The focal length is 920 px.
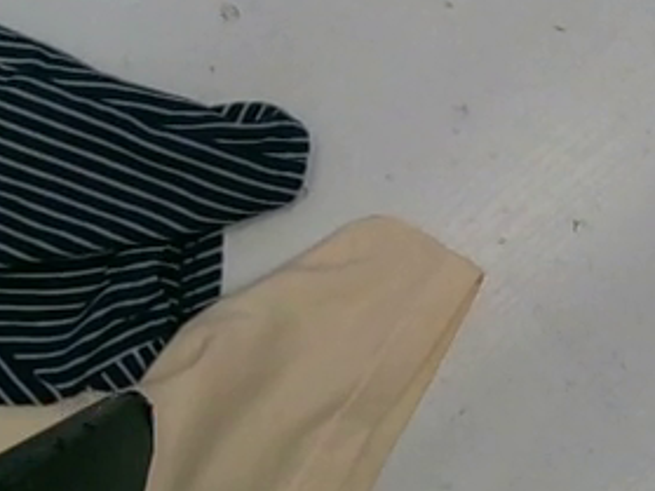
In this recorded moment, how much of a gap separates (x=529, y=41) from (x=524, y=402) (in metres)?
0.155

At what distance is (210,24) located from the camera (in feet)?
1.276

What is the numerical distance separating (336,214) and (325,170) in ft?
0.062

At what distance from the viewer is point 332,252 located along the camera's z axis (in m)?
0.358

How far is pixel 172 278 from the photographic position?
36.3 centimetres

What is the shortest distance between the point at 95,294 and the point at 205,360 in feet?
0.188

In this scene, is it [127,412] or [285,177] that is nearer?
[127,412]

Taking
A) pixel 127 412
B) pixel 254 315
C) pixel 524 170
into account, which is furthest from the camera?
pixel 524 170

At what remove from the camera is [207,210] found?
35.8 centimetres

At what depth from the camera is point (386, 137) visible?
14.90 inches

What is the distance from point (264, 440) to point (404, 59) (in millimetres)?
167

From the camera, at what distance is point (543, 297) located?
363 millimetres

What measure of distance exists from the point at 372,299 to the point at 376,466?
63mm

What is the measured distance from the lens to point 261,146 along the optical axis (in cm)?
36.0

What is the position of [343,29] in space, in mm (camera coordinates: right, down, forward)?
(8, -91, 389)

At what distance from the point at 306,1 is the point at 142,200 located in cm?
11.1

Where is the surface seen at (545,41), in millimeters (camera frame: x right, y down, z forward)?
(95, -89, 389)

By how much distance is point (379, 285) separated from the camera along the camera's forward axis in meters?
0.352

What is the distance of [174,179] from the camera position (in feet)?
1.170

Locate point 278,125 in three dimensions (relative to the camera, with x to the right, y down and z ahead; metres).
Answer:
(-0.018, -0.046, 0.364)

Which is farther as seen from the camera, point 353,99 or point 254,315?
point 353,99

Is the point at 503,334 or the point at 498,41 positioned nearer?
the point at 503,334

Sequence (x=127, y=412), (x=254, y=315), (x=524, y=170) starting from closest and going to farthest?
(x=127, y=412) < (x=254, y=315) < (x=524, y=170)
